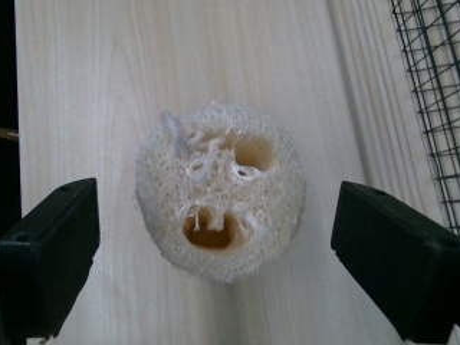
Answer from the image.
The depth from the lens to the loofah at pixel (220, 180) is 4.2 inches.
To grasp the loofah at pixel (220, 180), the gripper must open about 2.2 inches.
